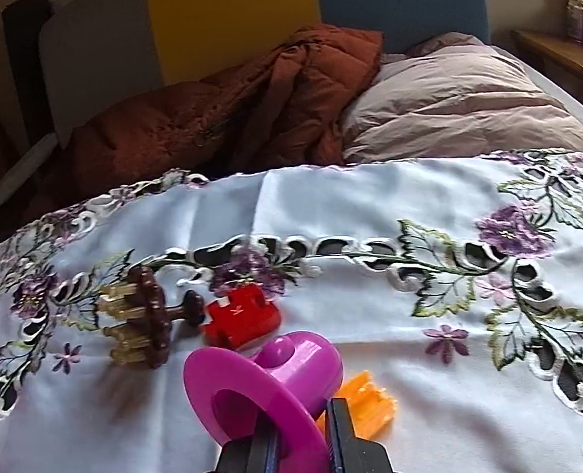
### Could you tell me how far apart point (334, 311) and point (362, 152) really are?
0.307 m.

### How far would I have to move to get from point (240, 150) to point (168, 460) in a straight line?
0.482 m.

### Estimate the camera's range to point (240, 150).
0.585 m.

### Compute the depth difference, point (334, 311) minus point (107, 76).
-0.591 m.

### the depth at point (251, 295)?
0.243 m.

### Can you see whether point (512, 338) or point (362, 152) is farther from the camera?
Point (362, 152).

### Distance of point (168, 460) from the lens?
0.176 m.

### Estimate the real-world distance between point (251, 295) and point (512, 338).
0.168 m.

